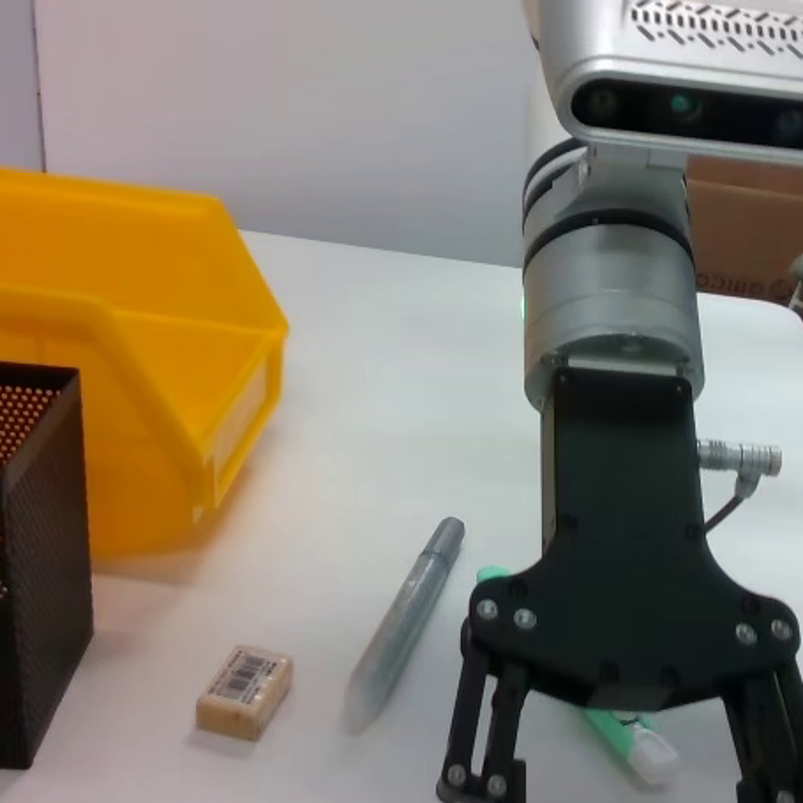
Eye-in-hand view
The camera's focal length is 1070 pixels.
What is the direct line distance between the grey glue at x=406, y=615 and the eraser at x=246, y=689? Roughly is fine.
0.07 metres.
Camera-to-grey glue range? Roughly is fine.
0.42 metres.
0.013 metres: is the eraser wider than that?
Yes.
